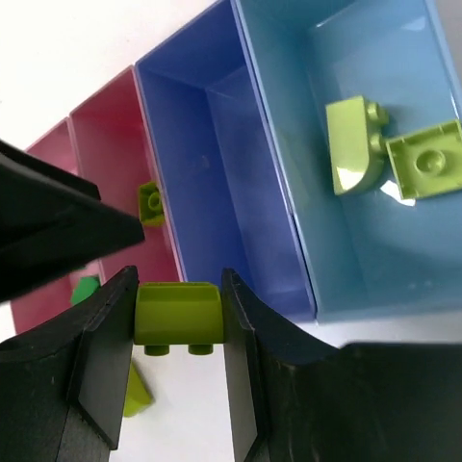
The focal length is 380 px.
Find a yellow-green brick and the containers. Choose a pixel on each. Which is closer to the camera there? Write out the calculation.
Yellow-green brick: at (178, 308), depth: about 13.2 cm
Containers: at (210, 173), depth: about 26.2 cm
Compare the depths: 13.2 < 26.2
Closer to the camera: yellow-green brick
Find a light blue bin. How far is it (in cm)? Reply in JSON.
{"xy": [389, 252], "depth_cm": 21.3}
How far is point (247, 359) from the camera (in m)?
0.072
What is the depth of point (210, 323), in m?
0.130
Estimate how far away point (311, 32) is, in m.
0.232
